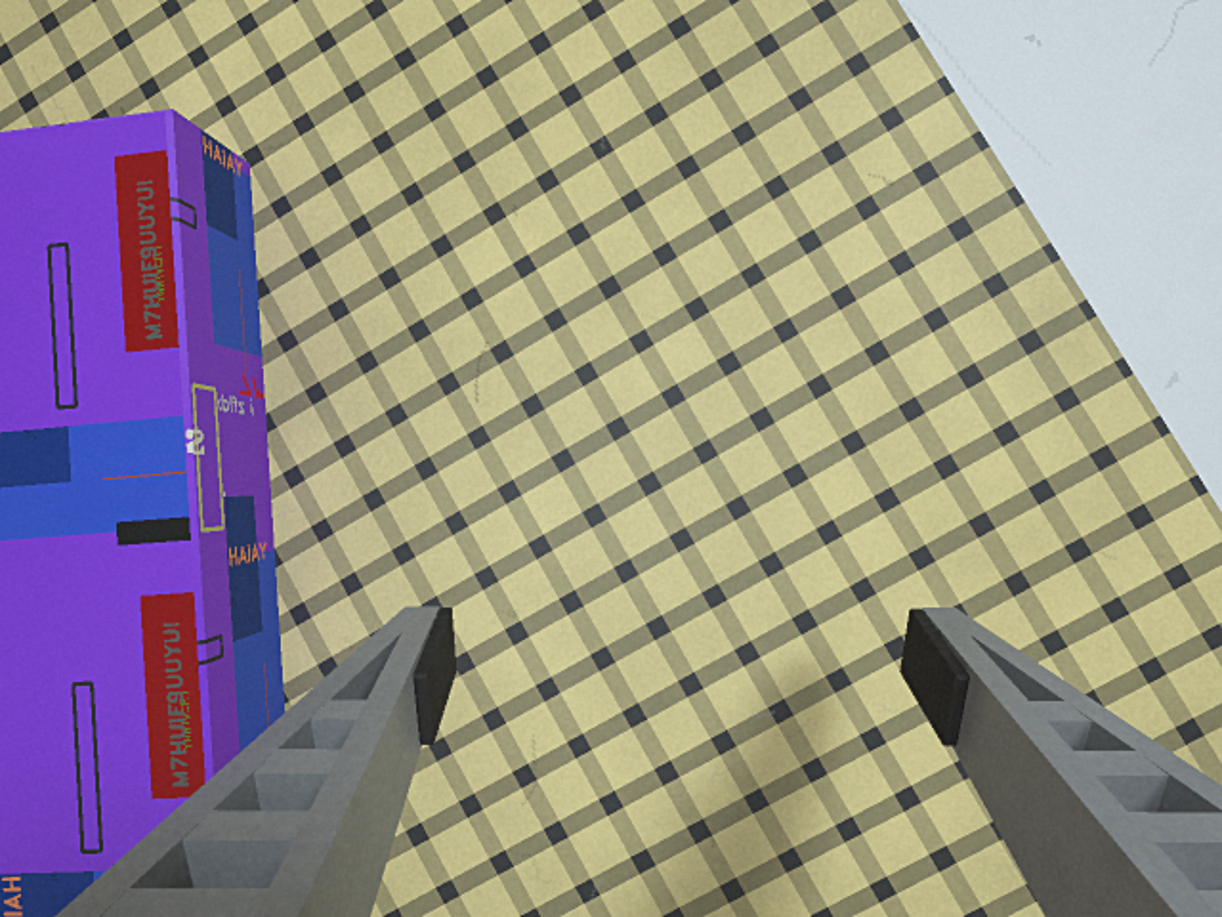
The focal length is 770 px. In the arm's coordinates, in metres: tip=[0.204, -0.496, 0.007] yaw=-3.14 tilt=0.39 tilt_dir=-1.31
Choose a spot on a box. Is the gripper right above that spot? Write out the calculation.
Box: at (126, 491)
Where the gripper would land: (680, 610)
Gap right in the picture: about -0.086 m
Gap up in the picture: about 0.021 m
Picture right, in the arm's axes = (cos(yaw), sin(yaw)) = (cos(-3.14), sin(-3.14)) = (-1.000, -0.002)
Picture up, in the arm's axes = (-sin(yaw), cos(yaw)) = (0.002, -1.000)
Move = gap right * picture right + gap up * picture up = -0.086 * (-1.000, -0.002) + 0.021 * (0.002, -1.000) = (0.086, -0.021) m
Goal = tip + move = (0.204, -0.496) + (0.086, -0.021) = (0.290, -0.517) m
Distance to move = sqrt(0.086^2 + (-0.021)^2) = 0.089 m
Lined up (within 0.02 m)? 0.089 >= 0.02, so no
